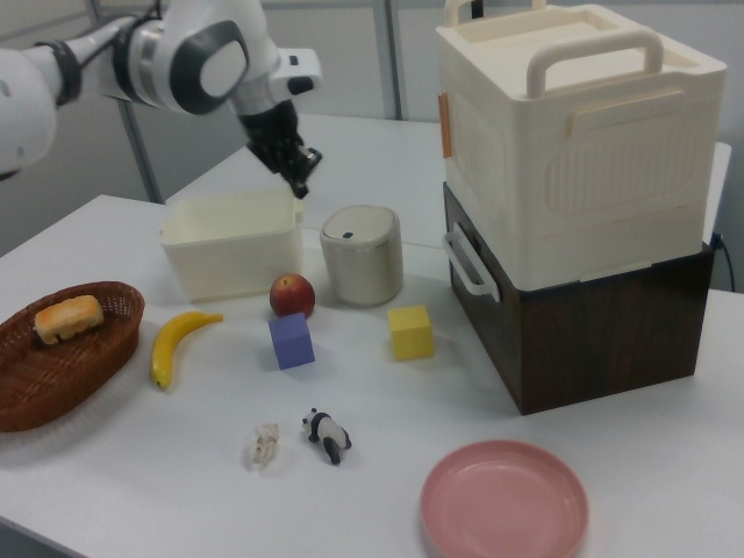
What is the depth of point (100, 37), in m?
0.793
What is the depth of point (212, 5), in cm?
76.9
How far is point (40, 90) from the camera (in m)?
0.620
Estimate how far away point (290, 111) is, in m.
0.921
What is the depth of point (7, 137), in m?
0.596
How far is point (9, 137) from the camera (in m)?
0.598
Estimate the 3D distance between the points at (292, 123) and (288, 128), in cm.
0.8
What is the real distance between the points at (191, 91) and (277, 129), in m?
0.170
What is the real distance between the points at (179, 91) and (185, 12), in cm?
8.5
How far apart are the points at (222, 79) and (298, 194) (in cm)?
27.6
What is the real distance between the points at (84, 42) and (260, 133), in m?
0.233
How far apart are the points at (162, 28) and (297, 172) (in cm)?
29.4
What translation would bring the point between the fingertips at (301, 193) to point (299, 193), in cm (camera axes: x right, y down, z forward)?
-0.2, 0.2, -1.6
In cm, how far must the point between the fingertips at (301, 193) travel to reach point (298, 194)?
1.7
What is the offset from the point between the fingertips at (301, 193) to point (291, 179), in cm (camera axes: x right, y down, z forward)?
-1.1, -1.5, -4.2
